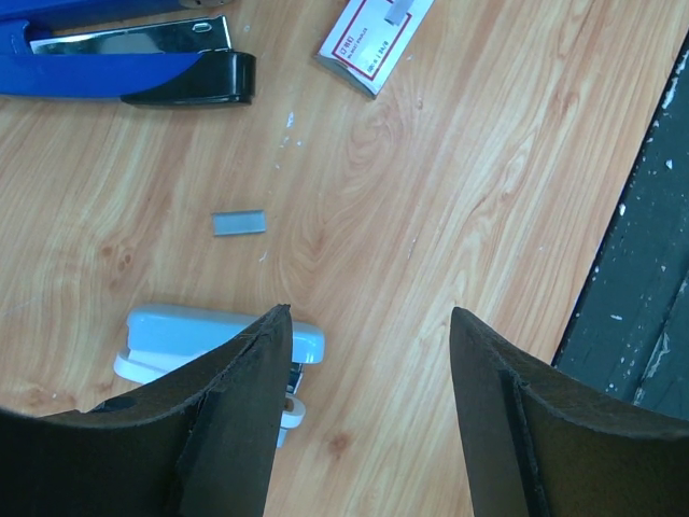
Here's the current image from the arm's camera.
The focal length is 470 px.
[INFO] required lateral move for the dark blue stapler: left
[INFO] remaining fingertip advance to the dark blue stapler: 13.7 cm
